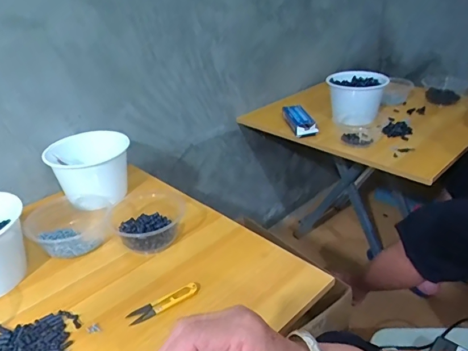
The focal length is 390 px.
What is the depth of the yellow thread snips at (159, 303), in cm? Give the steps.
Endpoints: (126, 318), (198, 283)
Physical size ≈ 11.4 cm
Size in the image = √((198 − 126)² + (318 − 283)²) = 80 px
Distance from the camera = focal length × physical size ÷ size in the image = 390 × 11.4 ÷ 80 = 55.6 cm
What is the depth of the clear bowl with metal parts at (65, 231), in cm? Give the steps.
Endpoints: (22, 227), (107, 227)
Physical size ≈ 15.3 cm
Size in the image = 107 − 22 = 85 px
Distance from the camera = focal length × physical size ÷ size in the image = 390 × 15.3 ÷ 85 = 70.2 cm
